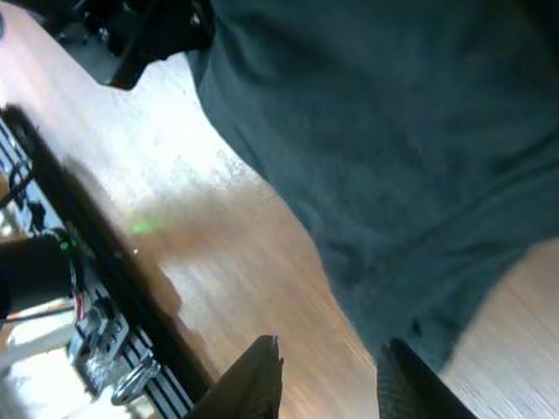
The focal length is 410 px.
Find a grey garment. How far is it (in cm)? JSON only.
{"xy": [389, 95], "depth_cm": 20.7}
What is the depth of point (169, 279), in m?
0.351
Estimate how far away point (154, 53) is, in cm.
17.1
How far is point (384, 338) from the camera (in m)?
0.233
